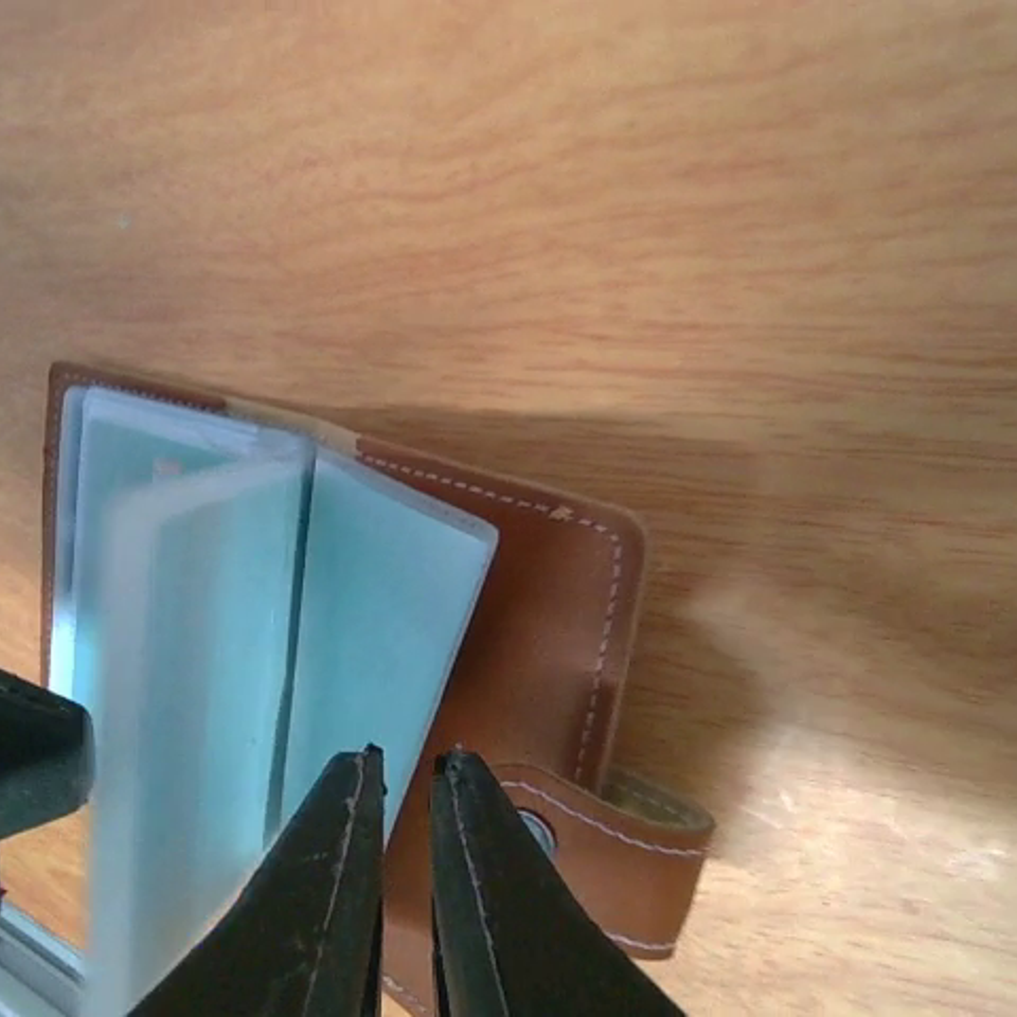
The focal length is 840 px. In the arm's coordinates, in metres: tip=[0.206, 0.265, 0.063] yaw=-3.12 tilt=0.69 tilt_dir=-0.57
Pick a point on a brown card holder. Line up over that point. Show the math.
Brown card holder: at (537, 683)
Where the gripper would land: (550, 704)
Error right in the image ≈ -0.002 m
Error up in the image ≈ 0.002 m
Image right, in the arm's axes = (cos(yaw), sin(yaw)) = (cos(-3.12), sin(-3.12)) = (-1.000, -0.022)
Image up, in the arm's axes = (-sin(yaw), cos(yaw)) = (0.022, -1.000)
Move = error right × image right + error up × image up = -0.002 × (-1.000, -0.022) + 0.002 × (0.022, -1.000) = (0.002, -0.002) m
New position = tip + move = (0.206, 0.265) + (0.002, -0.002) = (0.208, 0.263) m
Distance to move = √(0.002² + (-0.002)²) = 0.003 m
Lined up before the move (within 0.02 m)? 0.003 < 0.02, so yes
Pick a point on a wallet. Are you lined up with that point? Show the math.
Wallet: at (282, 592)
Where the gripper would land: (550, 704)
Error right in the image ≈ -0.052 m
Error up in the image ≈ 0.011 m
Image right, in the arm's axes = (cos(yaw), sin(yaw)) = (cos(-3.12), sin(-3.12)) = (-1.000, -0.022)
Image up, in the arm's axes = (-sin(yaw), cos(yaw)) = (0.022, -1.000)
Move = error right × image right + error up × image up = -0.052 × (-1.000, -0.022) + 0.011 × (0.022, -1.000) = (0.052, -0.010) m
New position = tip + move = (0.206, 0.265) + (0.052, -0.010) = (0.258, 0.255) m
Distance to move = √(0.052² + (-0.010)²) = 0.053 m
Lined up (within 0.02 m)? 0.053 ≥ 0.02, so no
